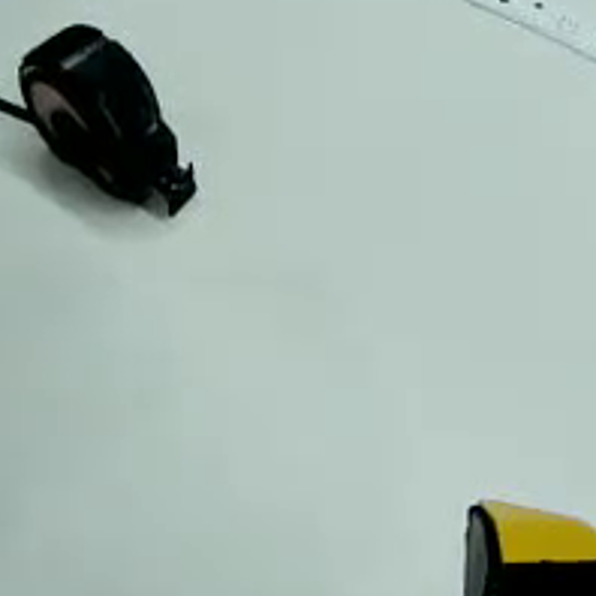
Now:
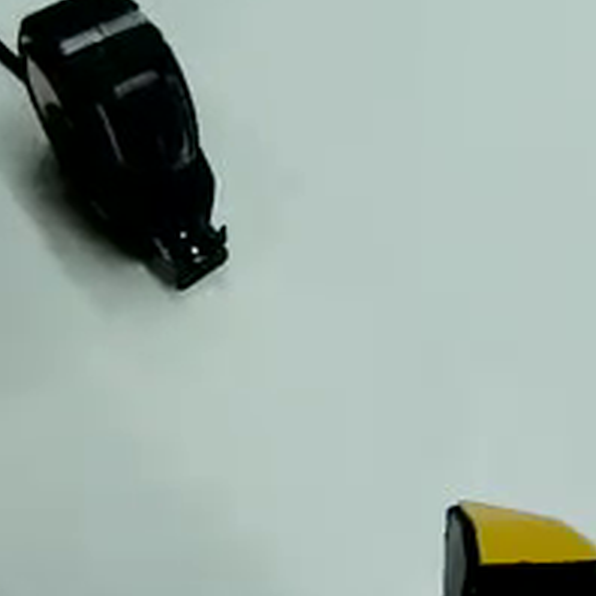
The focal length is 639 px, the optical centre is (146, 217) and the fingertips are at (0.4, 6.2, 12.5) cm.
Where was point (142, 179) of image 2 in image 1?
[130, 145]
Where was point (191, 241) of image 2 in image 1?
[170, 182]
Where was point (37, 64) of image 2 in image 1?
[45, 83]
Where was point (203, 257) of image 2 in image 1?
[180, 190]
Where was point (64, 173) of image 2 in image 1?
[65, 163]
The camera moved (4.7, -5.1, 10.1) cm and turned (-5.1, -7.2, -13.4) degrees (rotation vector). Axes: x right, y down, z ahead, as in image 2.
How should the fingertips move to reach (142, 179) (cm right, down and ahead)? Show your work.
Match in image 1: (130, 145)
Lens distortion: small
With the camera's turn undone = (130, 145) rotated by (5.1, 7.2, 13.4) degrees = (234, 94)
Shift in x = 234 − 142 = 92 px
Pixels from centre = 234 − 146 = 88 px
Depth = (focal length × move right − pixels from centre × move ahead) ÷ shift = (639 × 4.7 − 88 × 10.1) ÷ 92 = (3003.3 − 888.8) ÷ 92 = 2114.5 ÷ 92 = 23.0 cm
Right of the camera = (x − centre x) × depth ÷ focal length = (142 − 146) × 23.0 ÷ 639 = -0.1 cm
Down from the camera = (y − centre y) × depth ÷ focal length = (179 − 217) × 23.0 ÷ 639 = -1.4 cm
Offset = (right, down, depth) − fingertips = (-0.1, -1.4, 23.0) − (0.4, 6.2, 12.5) = (-0.5, -7.6, 10.5) cm
If I closed now, would that point be between the fingertips? no
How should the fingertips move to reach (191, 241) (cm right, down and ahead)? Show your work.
Match in image 1: (170, 182)
Lens distortion: small
With the camera's turn undone = (170, 182) rotated by (5.1, 7.2, 13.4) degrees = (265, 140)
Shift in y = 140 − 241 = -101 px
Pixels from centre = 140 − 217 = -77 px
Depth = (focal length × move down − pixels from centre × move ahead) ÷ shift = (639 × (-5.1) − (-77) × 10.1) ÷ (-101) = (-3258.9 − (-777.7)) ÷ (-101) = -2481.2 ÷ (-101) = 24.6 cm
Right of the camera = (x − centre x) × depth ÷ focal length = (191 − 146) × 24.6 ÷ 639 = 1.7 cm
Down from the camera = (y − centre y) × depth ÷ focal length = (241 − 217) × 24.6 ÷ 639 = 0.9 cm
Offset = (right, down, depth) − fingertips = (1.7, 0.9, 24.6) − (0.4, 6.2, 12.5) = (1.3, -5.3, 12.1) cm
If I closed now, would that point be between the fingertips? no
